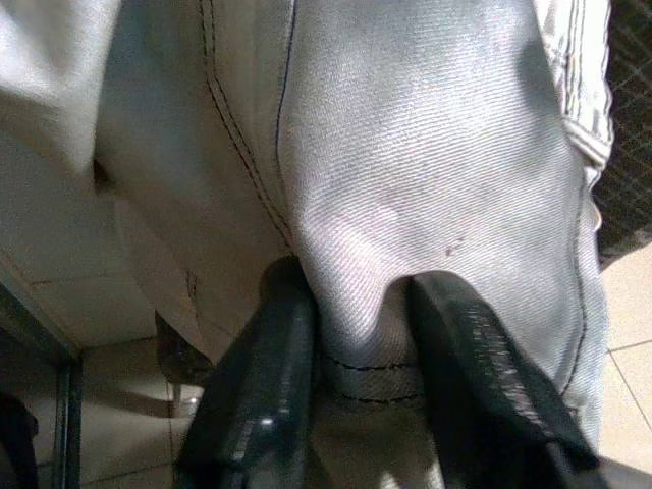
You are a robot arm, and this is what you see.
What is the distance between the camera and the surface at [292, 394]? I need it in cm. Return JSON.
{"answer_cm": 6.3}
What's the depth of the surface at [60, 43] in this frame? I need it in cm. Return JSON.
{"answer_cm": 8.3}
Where along the depth axis is the surface at [398, 88], counting from the camera? I need it in cm. Return JSON.
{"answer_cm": 8.2}
Can you estimate how far the surface at [234, 39] is from the surface at [292, 394]? I need it in cm. Return JSON.
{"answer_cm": 7.2}
